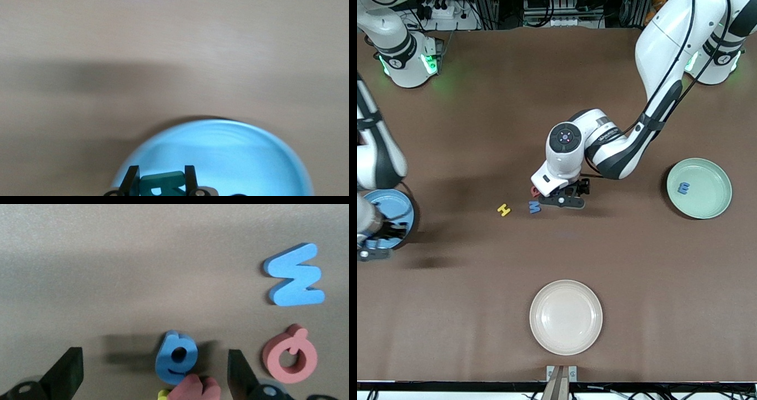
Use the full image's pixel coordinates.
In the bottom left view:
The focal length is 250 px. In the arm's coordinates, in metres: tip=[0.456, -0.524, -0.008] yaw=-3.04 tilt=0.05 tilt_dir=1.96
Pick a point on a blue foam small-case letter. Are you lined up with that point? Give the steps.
Blue foam small-case letter: at (177, 355)
Where the gripper would land: (156, 361)
Error right in the picture ≈ 0.015 m
Error up in the picture ≈ 0.005 m
Picture right, in the arm's axes = (cos(yaw), sin(yaw)) = (cos(-3.04), sin(-3.04)) = (-0.995, -0.101)
Picture up, in the arm's axes = (-sin(yaw), cos(yaw)) = (0.101, -0.995)
Move = error right * picture right + error up * picture up = 0.015 * (-0.995, -0.101) + 0.005 * (0.101, -0.995) = (-0.014, -0.006) m
New position = tip + move = (0.456, -0.524) + (-0.014, -0.006) = (0.442, -0.530) m
Length of the move = sqrt((-0.014)^2 + (-0.006)^2) = 0.015 m
Lined up (within 0.02 m)? 0.015 < 0.02, so yes
